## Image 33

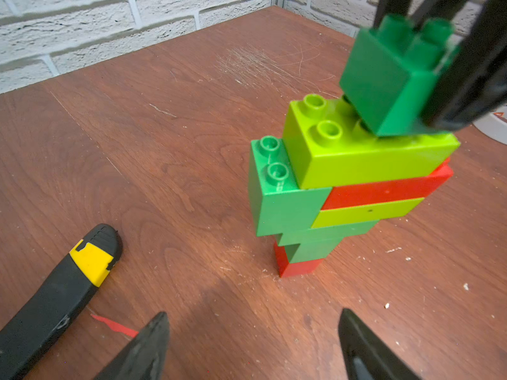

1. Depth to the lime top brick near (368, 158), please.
roughly 7.7 cm
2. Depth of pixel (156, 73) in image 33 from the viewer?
roughly 38.2 cm
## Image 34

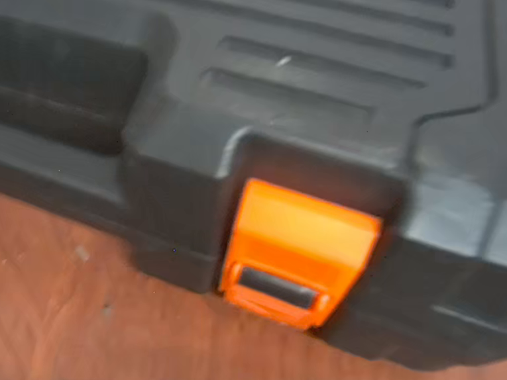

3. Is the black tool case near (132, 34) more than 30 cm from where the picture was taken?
nope
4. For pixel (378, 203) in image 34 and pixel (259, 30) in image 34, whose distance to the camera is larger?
pixel (259, 30) in image 34
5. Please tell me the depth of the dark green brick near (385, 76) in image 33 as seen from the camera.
roughly 6.7 cm
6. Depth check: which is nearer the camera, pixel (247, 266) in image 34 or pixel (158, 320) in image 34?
pixel (247, 266) in image 34
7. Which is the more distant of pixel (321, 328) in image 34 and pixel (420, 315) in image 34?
pixel (321, 328) in image 34
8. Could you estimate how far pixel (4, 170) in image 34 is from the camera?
roughly 14.0 cm
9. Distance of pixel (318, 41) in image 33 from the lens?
roughly 49.0 cm
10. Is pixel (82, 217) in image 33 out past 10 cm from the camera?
yep
